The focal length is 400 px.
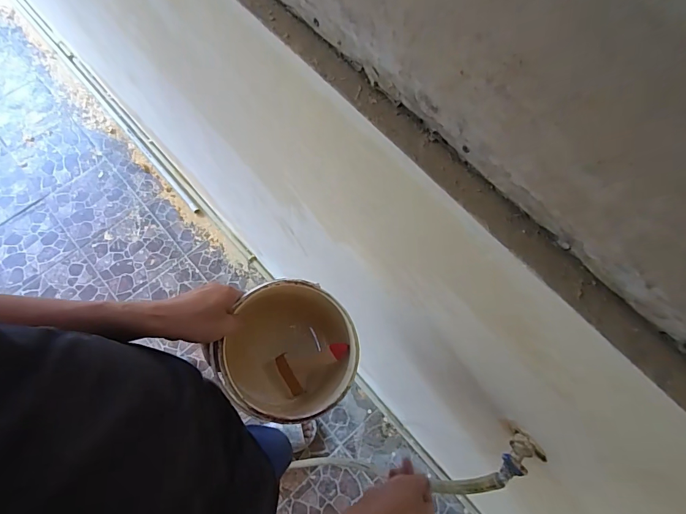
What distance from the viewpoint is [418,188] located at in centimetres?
41.5

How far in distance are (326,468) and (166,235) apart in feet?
3.41

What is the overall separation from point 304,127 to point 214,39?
0.18m

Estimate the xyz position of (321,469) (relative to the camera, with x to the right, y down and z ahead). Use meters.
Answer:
(-0.076, 0.695, 1.305)

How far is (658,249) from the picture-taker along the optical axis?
304 millimetres

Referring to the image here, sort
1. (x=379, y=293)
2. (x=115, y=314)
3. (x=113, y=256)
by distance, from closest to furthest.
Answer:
(x=115, y=314) < (x=379, y=293) < (x=113, y=256)

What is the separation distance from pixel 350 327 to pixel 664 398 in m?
0.32

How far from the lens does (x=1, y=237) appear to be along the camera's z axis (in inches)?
57.45

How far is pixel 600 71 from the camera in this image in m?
0.25

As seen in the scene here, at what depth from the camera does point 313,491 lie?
1.28 meters

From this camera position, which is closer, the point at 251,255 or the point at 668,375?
the point at 668,375

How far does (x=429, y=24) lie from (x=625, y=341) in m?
0.30

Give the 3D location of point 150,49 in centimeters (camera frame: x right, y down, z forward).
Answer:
(-39.6, -42.6, 78.9)

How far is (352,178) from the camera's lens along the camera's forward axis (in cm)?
50.7

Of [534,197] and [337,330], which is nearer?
[534,197]

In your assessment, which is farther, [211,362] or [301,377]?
[301,377]

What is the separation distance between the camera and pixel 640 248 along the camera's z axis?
1.026 ft

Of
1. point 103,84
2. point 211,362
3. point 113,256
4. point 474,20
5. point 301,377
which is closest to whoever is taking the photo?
point 474,20

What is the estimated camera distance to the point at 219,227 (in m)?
1.54

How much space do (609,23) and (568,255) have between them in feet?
0.64

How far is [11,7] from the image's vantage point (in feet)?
6.11

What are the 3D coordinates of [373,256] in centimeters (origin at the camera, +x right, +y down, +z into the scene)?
(4.4, -0.1, 62.0)

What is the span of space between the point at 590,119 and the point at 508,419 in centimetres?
49.3
